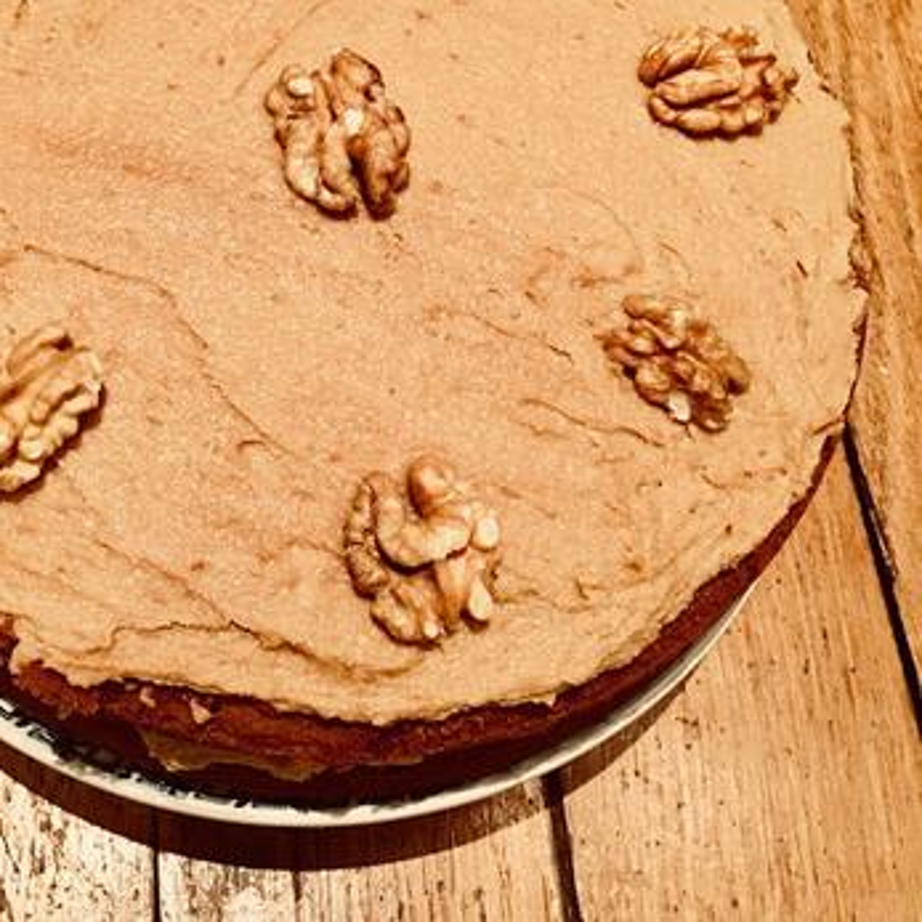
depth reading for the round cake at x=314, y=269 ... 15.6 inches
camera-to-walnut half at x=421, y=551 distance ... 14.7 inches
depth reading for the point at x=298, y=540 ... 15.0 inches
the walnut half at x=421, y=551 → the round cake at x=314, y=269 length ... 2.3 inches
